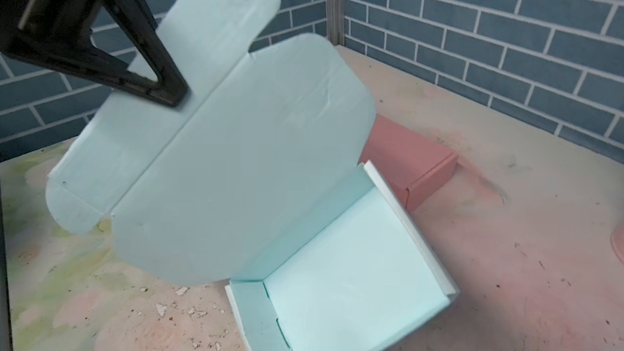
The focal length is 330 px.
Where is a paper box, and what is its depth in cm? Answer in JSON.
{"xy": [234, 189], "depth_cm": 22.9}
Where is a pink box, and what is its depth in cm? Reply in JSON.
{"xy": [414, 163], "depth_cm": 42.3}
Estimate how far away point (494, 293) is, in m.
0.337
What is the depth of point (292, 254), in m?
0.287
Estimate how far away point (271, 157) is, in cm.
22.1
